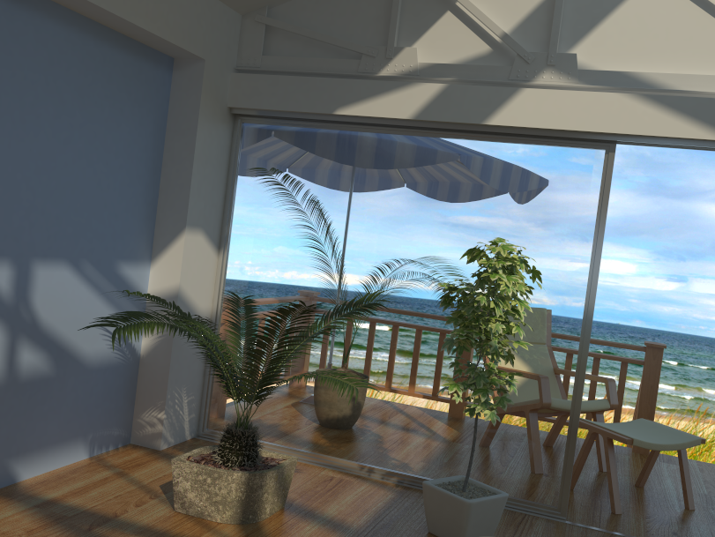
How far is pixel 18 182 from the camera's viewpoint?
3.40 m

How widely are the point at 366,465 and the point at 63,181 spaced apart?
7.33 ft

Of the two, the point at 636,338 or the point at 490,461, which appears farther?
the point at 636,338

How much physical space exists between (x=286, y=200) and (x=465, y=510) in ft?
6.81

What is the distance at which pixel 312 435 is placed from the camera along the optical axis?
456 cm

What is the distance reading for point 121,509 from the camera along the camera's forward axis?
137 inches

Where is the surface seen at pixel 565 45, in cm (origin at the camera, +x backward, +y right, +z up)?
(-408, 108, 116)

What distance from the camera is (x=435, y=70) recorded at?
425 centimetres

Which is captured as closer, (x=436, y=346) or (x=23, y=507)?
(x=23, y=507)

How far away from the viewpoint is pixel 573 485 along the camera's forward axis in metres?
4.63

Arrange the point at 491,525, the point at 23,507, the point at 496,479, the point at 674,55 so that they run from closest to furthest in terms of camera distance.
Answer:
1. the point at 23,507
2. the point at 491,525
3. the point at 674,55
4. the point at 496,479

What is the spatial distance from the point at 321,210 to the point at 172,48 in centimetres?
120

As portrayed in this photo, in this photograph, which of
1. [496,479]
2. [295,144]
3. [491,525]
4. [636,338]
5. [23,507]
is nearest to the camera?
[23,507]

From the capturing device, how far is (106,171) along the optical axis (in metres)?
3.95

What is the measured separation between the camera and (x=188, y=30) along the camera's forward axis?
413cm

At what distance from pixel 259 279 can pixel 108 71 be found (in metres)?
1.46

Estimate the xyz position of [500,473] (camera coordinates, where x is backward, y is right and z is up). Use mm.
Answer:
(-4205, 767, -1103)

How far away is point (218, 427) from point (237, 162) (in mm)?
1611

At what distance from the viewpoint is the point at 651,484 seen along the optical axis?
4.98 meters

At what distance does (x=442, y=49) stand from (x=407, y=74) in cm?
23

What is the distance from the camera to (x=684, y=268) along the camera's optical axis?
9.97m

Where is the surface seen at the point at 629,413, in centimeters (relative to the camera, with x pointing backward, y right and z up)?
(-1016, 352, -187)

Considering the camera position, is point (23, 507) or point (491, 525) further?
point (491, 525)
